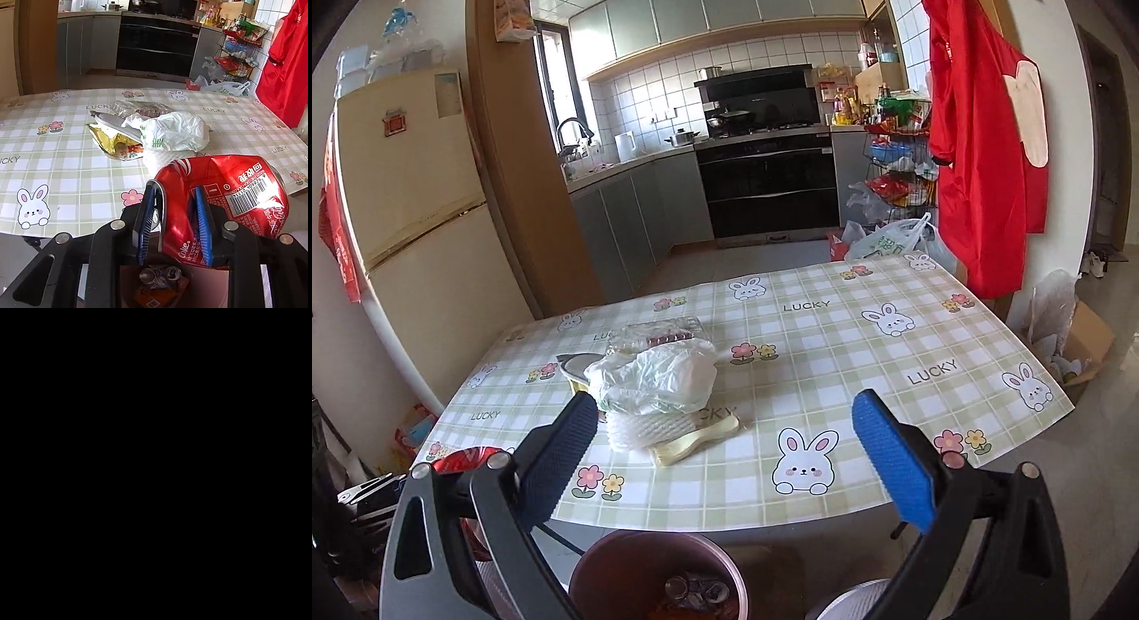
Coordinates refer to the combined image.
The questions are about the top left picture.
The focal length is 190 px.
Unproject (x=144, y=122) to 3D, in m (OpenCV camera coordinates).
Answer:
(-0.019, -0.059, 0.349)

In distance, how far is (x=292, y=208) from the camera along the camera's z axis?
953mm

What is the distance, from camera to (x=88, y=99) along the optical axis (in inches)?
24.08

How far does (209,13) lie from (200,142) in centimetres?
214.3

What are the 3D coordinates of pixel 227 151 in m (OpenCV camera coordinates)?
(0.203, -0.004, 0.486)

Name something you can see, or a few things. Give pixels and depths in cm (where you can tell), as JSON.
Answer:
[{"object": "brown trash bin", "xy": [214, 307]}, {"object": "yellow foil wrapper", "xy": [114, 143], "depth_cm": 40.8}, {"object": "crushed red Coke can", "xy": [235, 195], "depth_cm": 12.7}]

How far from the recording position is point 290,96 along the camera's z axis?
0.756 meters

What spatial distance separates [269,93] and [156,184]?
122.1cm

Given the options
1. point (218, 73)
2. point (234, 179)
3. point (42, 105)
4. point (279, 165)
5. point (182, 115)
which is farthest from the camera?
point (218, 73)

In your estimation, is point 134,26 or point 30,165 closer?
point 30,165

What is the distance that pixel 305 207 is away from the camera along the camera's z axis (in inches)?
37.69

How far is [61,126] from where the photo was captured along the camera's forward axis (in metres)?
0.478

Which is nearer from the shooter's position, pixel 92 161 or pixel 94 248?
pixel 94 248

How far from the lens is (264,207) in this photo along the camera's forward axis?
0.114 metres

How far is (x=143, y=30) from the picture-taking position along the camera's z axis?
175.9 centimetres

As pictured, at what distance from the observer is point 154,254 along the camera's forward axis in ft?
1.571

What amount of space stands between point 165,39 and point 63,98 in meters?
1.715

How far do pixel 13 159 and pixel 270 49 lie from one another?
1327 mm
